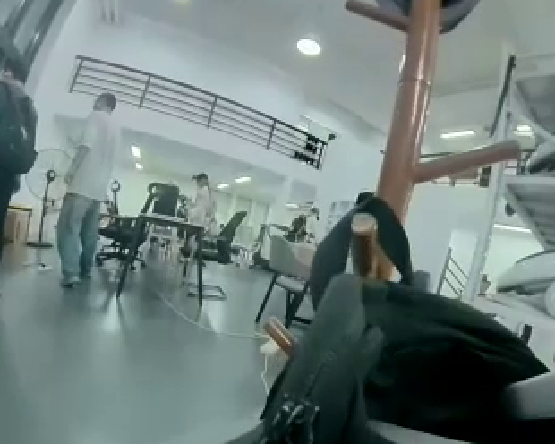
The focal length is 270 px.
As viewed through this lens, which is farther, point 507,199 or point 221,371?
point 221,371

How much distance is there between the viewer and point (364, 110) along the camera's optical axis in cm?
731.7

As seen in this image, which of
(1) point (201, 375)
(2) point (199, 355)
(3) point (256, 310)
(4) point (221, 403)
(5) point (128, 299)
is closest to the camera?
(4) point (221, 403)

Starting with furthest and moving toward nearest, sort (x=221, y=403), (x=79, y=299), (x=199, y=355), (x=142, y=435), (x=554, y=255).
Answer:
(x=79, y=299), (x=199, y=355), (x=221, y=403), (x=142, y=435), (x=554, y=255)

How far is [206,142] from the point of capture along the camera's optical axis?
5875 mm

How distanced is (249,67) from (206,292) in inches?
212.31

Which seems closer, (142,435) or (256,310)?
(142,435)

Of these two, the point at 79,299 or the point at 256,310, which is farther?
the point at 256,310

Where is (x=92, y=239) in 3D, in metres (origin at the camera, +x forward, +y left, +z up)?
(2.515, 1.868, -0.092)

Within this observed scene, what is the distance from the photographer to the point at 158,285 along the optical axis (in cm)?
282.0

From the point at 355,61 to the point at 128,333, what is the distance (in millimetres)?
6562

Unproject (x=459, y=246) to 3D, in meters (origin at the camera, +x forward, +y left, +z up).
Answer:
(4.663, -3.574, -0.332)

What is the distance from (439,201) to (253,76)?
485.4 cm

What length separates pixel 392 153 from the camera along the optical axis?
0.23 metres

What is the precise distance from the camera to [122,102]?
5072mm

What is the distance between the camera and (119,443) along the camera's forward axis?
0.69 metres

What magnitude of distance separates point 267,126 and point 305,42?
6.637 feet

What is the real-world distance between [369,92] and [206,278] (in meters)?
6.04

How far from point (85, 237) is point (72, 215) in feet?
1.08

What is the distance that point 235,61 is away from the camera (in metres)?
5.95

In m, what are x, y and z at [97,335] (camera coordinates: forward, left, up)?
(1.454, 1.157, -0.651)

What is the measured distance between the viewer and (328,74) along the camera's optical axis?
250.99 inches

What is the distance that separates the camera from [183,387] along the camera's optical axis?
3.662 ft
